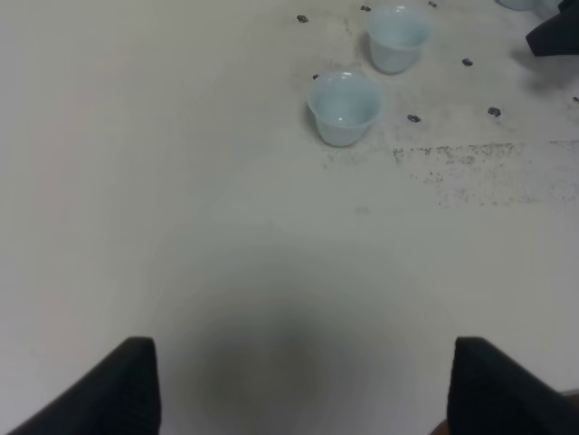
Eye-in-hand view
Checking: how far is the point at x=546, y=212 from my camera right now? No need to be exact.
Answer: 40 centimeters
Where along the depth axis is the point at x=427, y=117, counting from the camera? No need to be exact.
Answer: 45 centimeters
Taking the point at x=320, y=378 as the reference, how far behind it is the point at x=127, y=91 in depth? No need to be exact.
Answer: 12 centimeters
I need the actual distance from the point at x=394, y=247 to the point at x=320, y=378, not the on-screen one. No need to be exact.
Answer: 11 centimeters
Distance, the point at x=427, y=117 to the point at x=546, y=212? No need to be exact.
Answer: 12 centimeters
